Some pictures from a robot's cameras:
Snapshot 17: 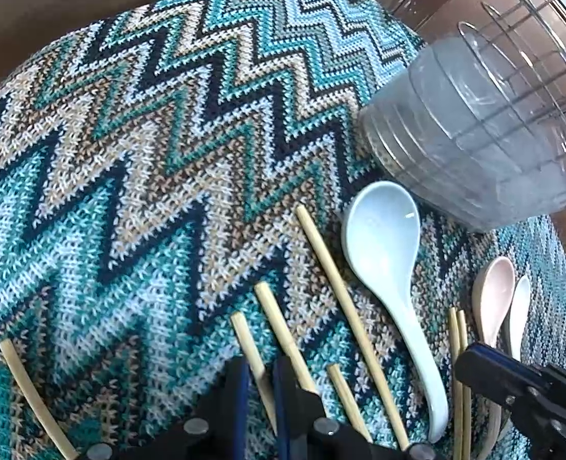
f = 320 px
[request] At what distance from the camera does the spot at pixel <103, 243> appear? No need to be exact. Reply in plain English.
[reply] Relative to the camera, the spot at pixel <103, 243> sits at a depth of 11 cm.
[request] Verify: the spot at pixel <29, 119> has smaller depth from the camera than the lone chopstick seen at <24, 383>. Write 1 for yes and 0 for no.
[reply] 0
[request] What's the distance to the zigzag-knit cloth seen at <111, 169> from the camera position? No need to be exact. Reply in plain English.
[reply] The distance from the camera to the zigzag-knit cloth seen at <111, 169> is 12 cm.
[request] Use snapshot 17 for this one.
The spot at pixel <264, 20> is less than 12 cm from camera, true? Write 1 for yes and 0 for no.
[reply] 0
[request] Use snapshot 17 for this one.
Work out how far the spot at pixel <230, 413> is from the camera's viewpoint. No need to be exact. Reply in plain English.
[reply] The camera is separated from the spot at pixel <230, 413> by 8 cm.
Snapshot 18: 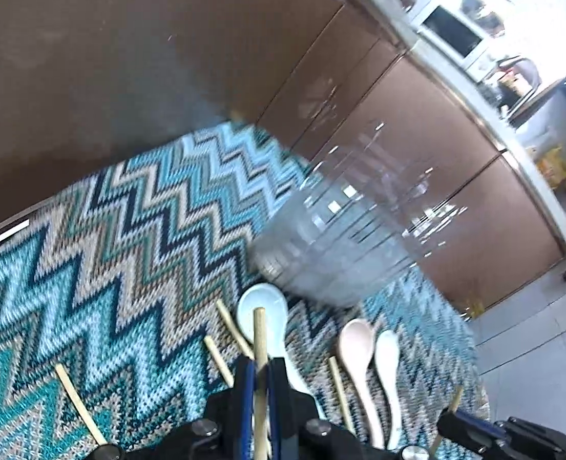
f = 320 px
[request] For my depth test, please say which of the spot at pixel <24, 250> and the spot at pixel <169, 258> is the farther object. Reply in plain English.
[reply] Seen from the camera, of the spot at pixel <24, 250> and the spot at pixel <169, 258> the further one is the spot at pixel <169, 258>.
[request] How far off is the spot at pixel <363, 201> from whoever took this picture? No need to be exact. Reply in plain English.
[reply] Along the camera's viewing axis, the spot at pixel <363, 201> is 23 cm out.
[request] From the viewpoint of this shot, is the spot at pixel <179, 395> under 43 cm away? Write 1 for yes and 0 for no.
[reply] 1
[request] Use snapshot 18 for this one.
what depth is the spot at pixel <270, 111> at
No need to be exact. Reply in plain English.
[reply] Seen from the camera, the spot at pixel <270, 111> lies at a depth of 56 cm.
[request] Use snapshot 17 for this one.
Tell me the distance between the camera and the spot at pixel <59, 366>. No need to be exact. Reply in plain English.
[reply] From where the picture was taken, the spot at pixel <59, 366> is about 8 cm away.
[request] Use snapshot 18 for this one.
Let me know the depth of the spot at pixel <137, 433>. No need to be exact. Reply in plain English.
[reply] The z-distance from the camera to the spot at pixel <137, 433> is 16 cm.
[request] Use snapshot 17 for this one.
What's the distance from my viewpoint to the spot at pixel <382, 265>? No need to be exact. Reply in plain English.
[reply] The spot at pixel <382, 265> is at a depth of 15 cm.
